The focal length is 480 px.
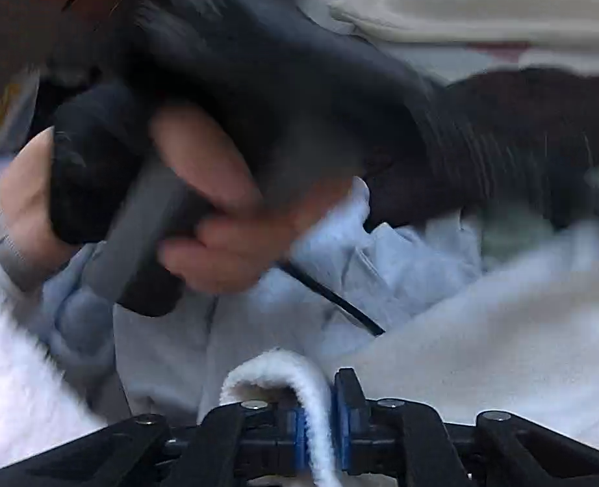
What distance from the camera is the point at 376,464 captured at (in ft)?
0.294

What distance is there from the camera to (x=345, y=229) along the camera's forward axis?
1.043ft

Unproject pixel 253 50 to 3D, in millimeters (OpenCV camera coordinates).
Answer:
(-13, -53, 125)

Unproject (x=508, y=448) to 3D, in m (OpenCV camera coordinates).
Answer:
(0.037, 0.036, 0.074)

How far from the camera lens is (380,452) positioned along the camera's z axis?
0.294 feet

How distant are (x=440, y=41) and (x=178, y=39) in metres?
0.378

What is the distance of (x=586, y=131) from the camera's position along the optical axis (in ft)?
0.825

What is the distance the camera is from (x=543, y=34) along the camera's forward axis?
1.146 ft

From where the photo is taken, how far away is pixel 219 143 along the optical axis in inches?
6.48

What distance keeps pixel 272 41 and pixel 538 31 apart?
13.42 inches

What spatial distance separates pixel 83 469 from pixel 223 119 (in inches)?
4.73

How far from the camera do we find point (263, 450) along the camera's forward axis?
9.0cm

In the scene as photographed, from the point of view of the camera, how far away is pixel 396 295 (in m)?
0.284

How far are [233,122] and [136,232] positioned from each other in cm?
6.6

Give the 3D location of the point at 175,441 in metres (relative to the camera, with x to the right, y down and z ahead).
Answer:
(-0.024, 0.037, 0.085)

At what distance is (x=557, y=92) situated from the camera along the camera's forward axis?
0.284 metres

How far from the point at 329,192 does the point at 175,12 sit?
90mm

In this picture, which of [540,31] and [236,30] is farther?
[540,31]

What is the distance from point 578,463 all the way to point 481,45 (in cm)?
41.2
